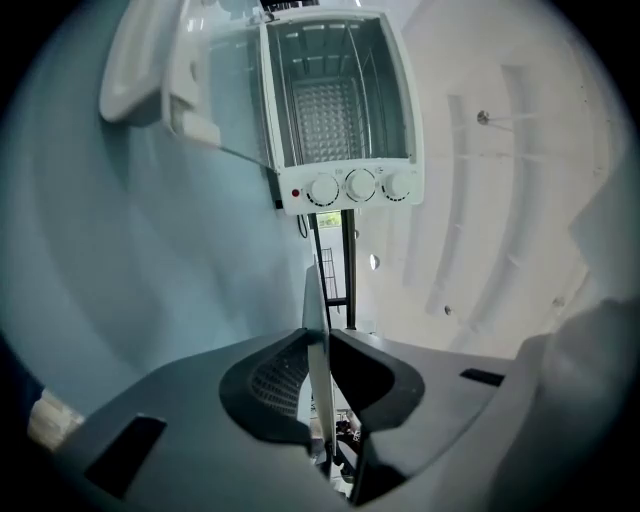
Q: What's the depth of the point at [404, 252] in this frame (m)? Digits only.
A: 4.554
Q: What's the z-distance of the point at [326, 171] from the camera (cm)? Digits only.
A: 22.1
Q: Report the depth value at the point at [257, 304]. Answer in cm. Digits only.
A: 17.9
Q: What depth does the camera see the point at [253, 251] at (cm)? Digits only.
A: 18.2
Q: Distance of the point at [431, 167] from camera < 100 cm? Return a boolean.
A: false
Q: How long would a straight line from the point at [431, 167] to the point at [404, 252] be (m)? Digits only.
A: 2.649
